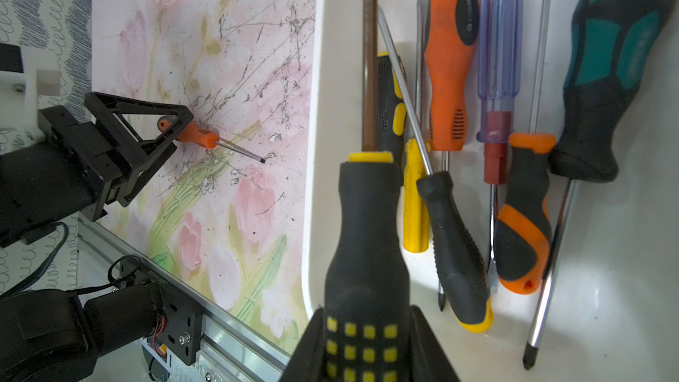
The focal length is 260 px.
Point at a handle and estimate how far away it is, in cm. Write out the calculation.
Pixel: (452, 19)
Endpoints: (424, 49), (474, 52)
Apparent span = sqrt((474 - 424)^2 + (52 - 49)^2) = 50 px
Actual span ≈ 2.7 cm
Depth = focal length * actual span / apparent span = 260 * 2.7 / 50 = 14.0 cm
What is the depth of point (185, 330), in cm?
32.1
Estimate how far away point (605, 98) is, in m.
0.12
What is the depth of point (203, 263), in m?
0.32
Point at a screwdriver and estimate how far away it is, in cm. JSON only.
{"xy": [625, 6], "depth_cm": 10.9}
